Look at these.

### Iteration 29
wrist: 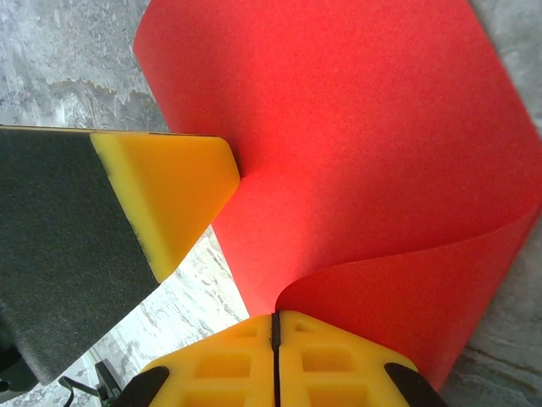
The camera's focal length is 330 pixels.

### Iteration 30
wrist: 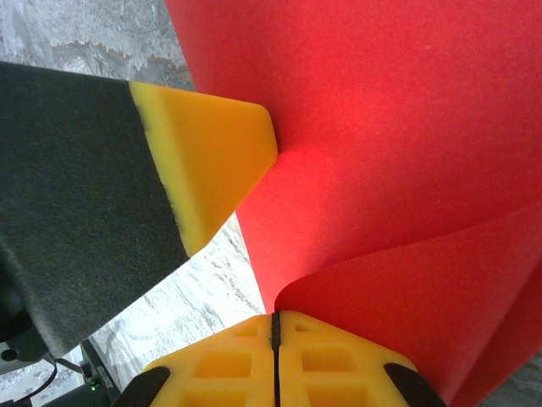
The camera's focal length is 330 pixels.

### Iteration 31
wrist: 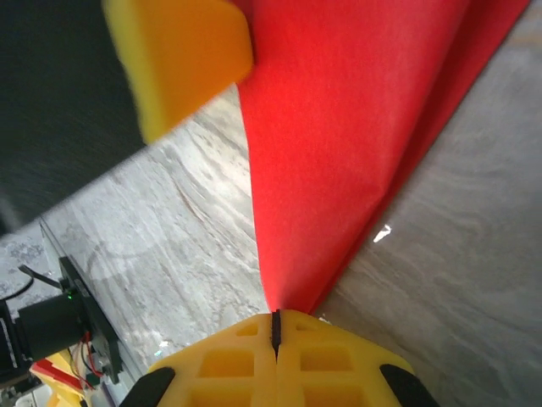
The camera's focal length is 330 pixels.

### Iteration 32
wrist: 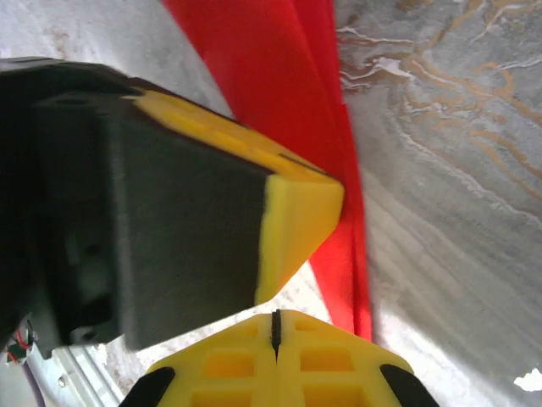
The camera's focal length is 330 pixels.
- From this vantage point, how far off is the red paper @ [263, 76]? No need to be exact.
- 0.12 m
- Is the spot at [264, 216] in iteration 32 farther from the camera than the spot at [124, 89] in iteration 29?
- nope
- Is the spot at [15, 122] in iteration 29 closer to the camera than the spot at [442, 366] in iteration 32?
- nope
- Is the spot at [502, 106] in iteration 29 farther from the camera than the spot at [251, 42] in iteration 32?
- nope
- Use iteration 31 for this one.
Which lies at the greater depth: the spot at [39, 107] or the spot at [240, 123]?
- the spot at [240, 123]
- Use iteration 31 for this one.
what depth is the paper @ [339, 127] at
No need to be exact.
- 0.07 m
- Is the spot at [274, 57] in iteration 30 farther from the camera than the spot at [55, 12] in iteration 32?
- nope
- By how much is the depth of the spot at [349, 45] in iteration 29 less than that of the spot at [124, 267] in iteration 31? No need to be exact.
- 0.18 m
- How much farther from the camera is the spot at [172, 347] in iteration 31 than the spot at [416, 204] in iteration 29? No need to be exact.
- 0.14 m
